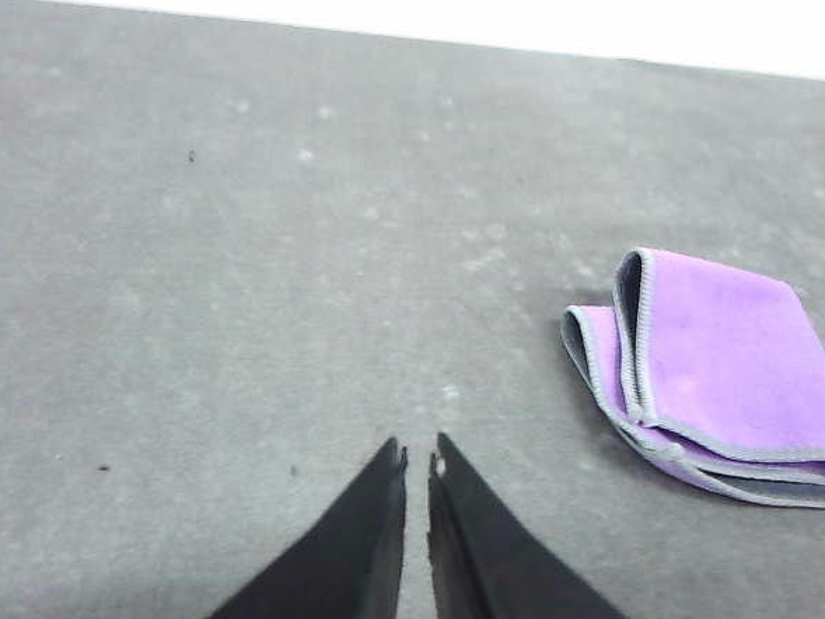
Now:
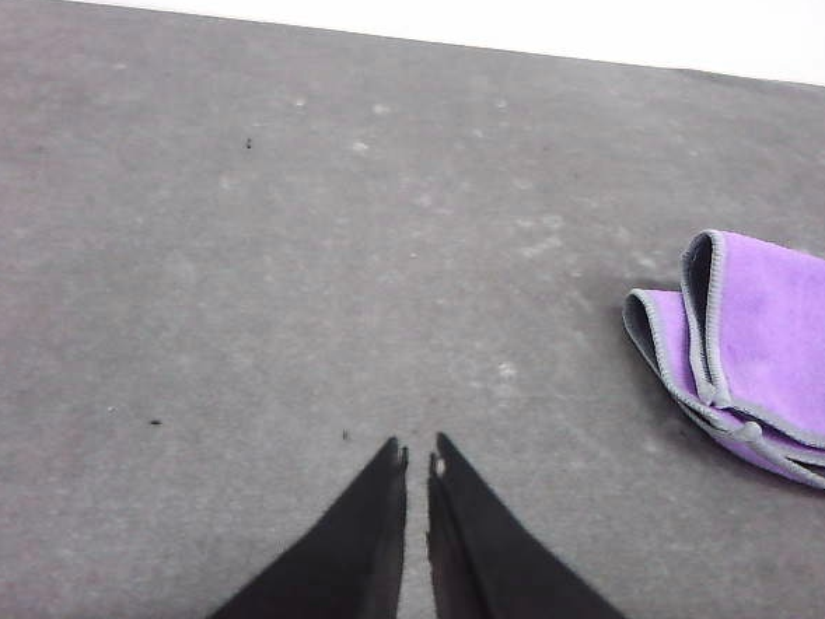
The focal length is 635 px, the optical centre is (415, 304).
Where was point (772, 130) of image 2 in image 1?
[710, 123]
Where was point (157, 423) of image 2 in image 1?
[106, 469]
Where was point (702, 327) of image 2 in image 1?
[633, 344]
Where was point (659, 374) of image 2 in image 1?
[592, 391]
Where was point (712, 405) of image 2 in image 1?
[640, 424]
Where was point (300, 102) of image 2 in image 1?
[243, 108]
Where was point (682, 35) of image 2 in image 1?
[626, 25]
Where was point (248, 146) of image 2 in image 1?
[191, 159]
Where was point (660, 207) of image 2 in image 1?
[600, 212]
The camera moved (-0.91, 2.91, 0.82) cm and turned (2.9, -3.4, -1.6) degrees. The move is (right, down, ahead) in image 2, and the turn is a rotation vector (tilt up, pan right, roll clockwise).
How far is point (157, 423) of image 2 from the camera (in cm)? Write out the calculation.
In image 1: (106, 469)
Lens distortion: small
With the camera's turn undone = (106, 469) rotated by (-2.9, 3.4, 1.6) degrees = (143, 491)
Parallax in y = 491 - 423 = 68 px
Pixels from centre = 491 - 304 = 187 px
Depth = (focal length * move down - pixels from centre * move ahead) / parallax = (635 * 2.91 - 187 * 0.82) / 68 = (1847.85 - 153.34) / 68 = 1694.51 / 68 = 24.9 cm
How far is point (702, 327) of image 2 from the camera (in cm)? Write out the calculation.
In image 1: (633, 344)
Lens distortion: small
With the camera's turn undone = (633, 344) rotated by (-2.9, 3.4, 1.6) degrees = (676, 384)
Parallax in y = 384 - 327 = 57 px
Pixels from centre = 384 - 304 = 80 px
Depth = (focal length * move down - pixels from centre * move ahead) / parallax = (635 * 2.91 - 80 * 0.82) / 57 = (1847.85 - 65.6) / 57 = 1782.25 / 57 = 31.3 cm
